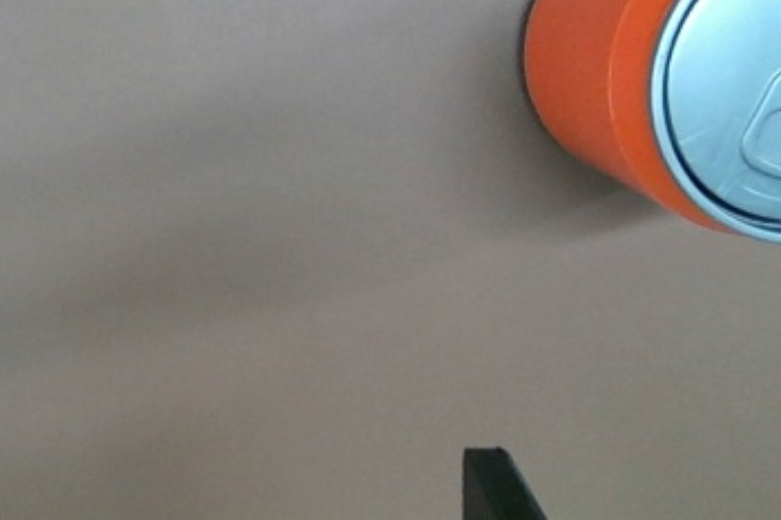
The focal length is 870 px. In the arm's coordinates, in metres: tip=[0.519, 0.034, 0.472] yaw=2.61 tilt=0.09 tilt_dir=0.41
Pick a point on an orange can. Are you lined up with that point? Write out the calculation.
Orange can: pixel (753, 68)
Going straight down, the gripper lands at: (278, 109)
Offset right in the picture ~ 0.235 m
Offset up in the picture ~ 0.048 m
Picture right, in the arm's axes = (cos(yaw), sin(yaw)) = (cos(2.61), sin(2.61)) = (-0.862, 0.507)
Picture up, in the arm's axes = (-sin(yaw), cos(yaw)) = (-0.507, -0.862)
Move = offset right * picture right + offset up * picture up = 0.235 * (-0.862, 0.507) + 0.048 * (-0.507, -0.862) = (-0.227, 0.078) m
Goal = tip + move = (0.519, 0.034) + (-0.227, 0.078) = (0.292, 0.112) m
Distance to move = sqrt((-0.227)**2 + 0.078**2) = 0.240 m
Lined up (within 0.02 m)? 0.240 >= 0.02, so no
